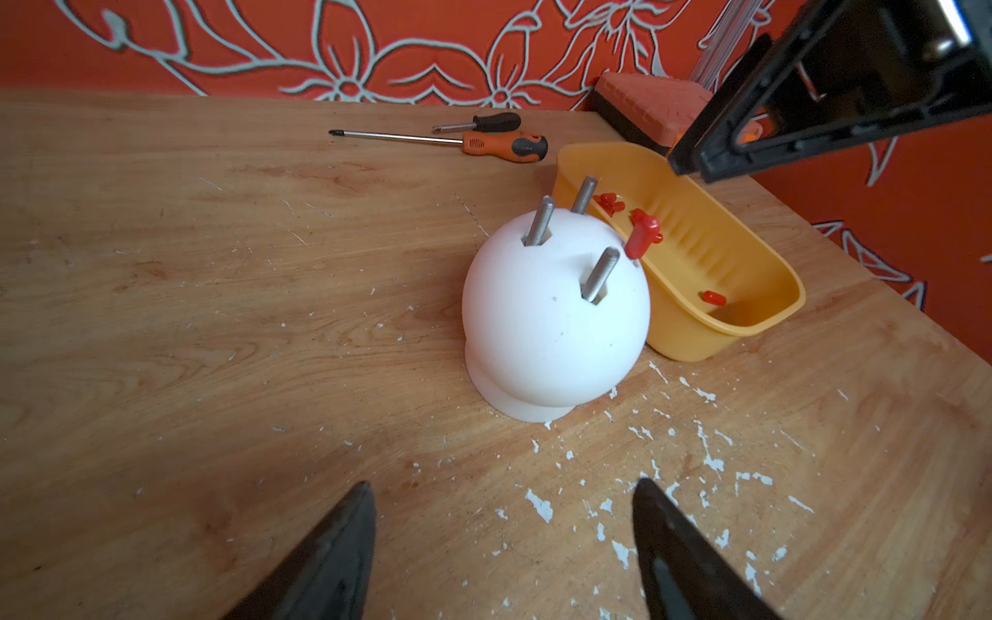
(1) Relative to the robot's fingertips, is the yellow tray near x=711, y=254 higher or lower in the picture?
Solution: The yellow tray near x=711, y=254 is higher in the picture.
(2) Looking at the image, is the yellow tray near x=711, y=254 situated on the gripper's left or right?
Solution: I'd say right.
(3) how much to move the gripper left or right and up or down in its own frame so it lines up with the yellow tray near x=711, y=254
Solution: Go 232 millimeters to the right and 45 millimeters down.
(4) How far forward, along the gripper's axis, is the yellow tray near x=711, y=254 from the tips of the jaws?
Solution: About 304 millimeters along the axis.
